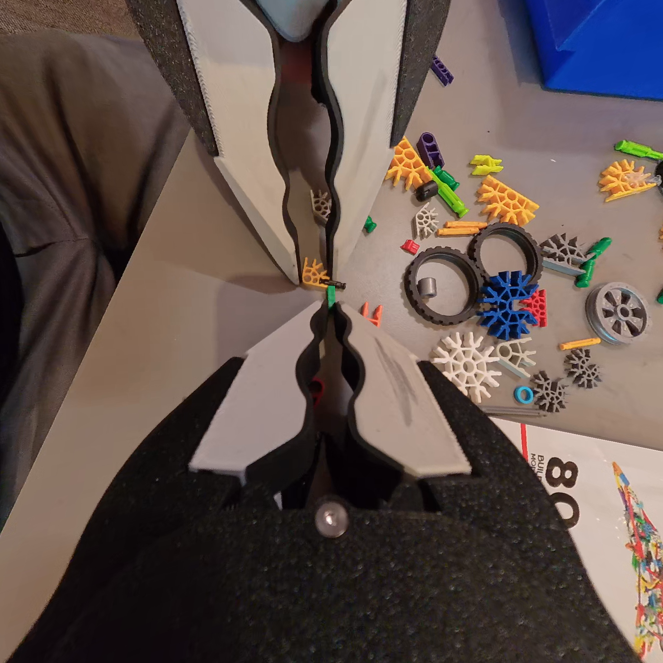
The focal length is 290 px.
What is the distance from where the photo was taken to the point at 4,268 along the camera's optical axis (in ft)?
0.69

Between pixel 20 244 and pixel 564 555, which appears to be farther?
pixel 20 244

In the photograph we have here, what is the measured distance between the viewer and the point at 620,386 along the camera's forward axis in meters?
0.17

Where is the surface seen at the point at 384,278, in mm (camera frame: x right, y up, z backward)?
(30, 29, -162)

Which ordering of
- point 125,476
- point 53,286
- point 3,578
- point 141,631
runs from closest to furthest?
point 141,631 < point 125,476 < point 3,578 < point 53,286

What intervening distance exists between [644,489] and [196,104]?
0.878 ft

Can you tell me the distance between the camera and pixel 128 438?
0.13 meters

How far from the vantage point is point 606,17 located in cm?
16.0

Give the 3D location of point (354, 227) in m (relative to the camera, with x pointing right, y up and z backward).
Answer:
(0.010, 0.046, -0.129)

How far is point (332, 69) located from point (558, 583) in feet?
0.46

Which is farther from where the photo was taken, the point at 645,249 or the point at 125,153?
the point at 125,153

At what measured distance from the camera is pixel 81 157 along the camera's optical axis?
0.27 metres

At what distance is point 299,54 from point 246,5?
0.05 metres

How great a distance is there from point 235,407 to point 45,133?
32.8 cm

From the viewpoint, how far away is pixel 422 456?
0.216 feet

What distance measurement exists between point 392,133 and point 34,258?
0.937ft

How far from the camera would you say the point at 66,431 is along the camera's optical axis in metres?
0.13

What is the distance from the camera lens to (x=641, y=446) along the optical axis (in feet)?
0.53

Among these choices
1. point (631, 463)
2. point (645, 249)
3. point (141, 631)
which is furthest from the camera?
point (645, 249)

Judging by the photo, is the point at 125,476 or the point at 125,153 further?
the point at 125,153

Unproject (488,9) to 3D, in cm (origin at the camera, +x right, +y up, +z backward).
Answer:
(11.5, 23.6, -21.4)

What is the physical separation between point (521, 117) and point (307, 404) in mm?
247

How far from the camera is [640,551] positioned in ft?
0.47
